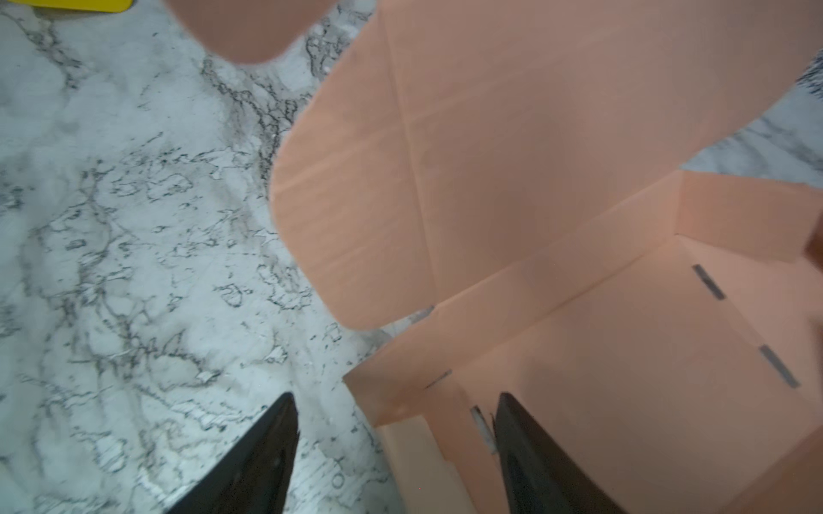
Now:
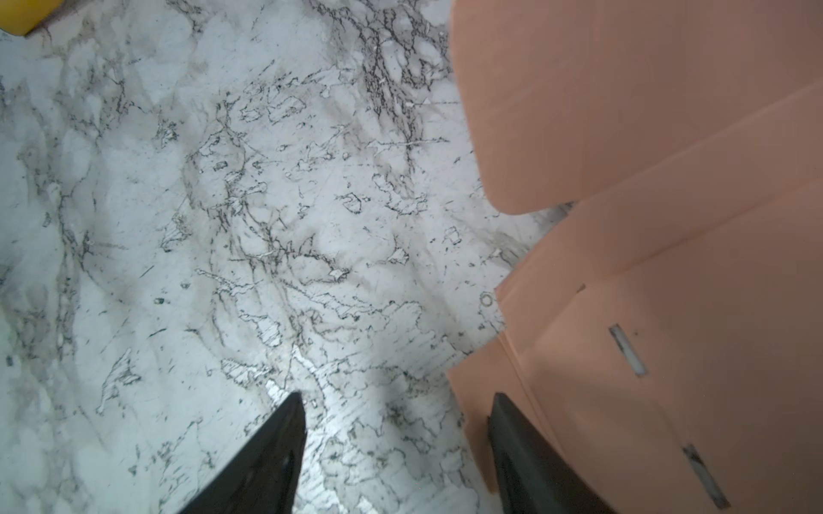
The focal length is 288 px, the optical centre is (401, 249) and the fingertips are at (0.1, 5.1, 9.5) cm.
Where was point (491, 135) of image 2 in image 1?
[333, 281]
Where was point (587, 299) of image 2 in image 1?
[450, 383]
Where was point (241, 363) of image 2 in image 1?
[64, 499]
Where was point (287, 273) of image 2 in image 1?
[144, 376]
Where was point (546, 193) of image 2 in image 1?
[398, 309]
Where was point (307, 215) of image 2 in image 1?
[178, 308]
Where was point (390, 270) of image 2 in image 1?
[266, 371]
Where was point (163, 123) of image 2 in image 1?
[4, 186]
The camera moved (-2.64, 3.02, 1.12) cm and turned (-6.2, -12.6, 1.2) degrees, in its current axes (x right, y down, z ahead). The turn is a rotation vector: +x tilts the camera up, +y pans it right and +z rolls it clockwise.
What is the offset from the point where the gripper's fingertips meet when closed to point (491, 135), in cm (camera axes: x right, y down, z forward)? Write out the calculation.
Same point in image 1: (333, 281)
Lens distortion: small, but non-square pixels can throw off triangulation
Estimated depth ≈ 8.0 cm
Right of the camera ≈ 2.5 cm
Down from the camera ≈ -2.9 cm
Offset = (right, down, depth) − fingertips = (2.5, -2.9, 8.0) − (0.1, 5.1, 9.5) = (2.4, -8.0, -1.5) cm
Between the fingers? no
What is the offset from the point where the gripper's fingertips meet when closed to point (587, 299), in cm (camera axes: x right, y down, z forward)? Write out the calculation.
Same point in image 1: (450, 383)
Lens distortion: small
With the camera's turn undone = (450, 383) rotated by (6.2, 12.6, -1.2) degrees = (518, 352)
Disparity in x = 518 − 587 = -69 px
Pixels from centre = 518 − 401 = 117 px
Depth = (focal length × move right − pixels from centre × move ahead) / disparity = (288 × (-2.64) − 117 × 1.12) / (-69) = (-760.32 − 131.04) / (-69) = -891.36 / (-69) = 12.9 cm
Right of the camera ≈ 8.4 cm
Down from the camera ≈ 2.1 cm
Offset = (right, down, depth) − fingertips = (8.4, 2.1, 12.9) − (0.1, 5.1, 9.5) = (8.3, -3.0, 3.4) cm
Between the fingers? no
